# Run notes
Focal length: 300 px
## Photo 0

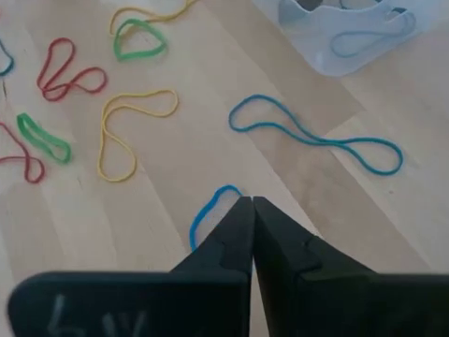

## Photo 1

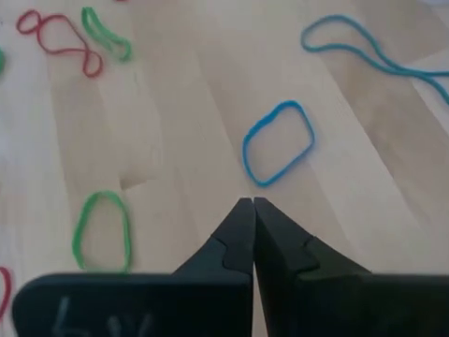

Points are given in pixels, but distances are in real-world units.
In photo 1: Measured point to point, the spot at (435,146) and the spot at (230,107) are 5.9 inches apart.
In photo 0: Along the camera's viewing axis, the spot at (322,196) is 9.4 inches out.
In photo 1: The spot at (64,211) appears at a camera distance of 9.5 inches.
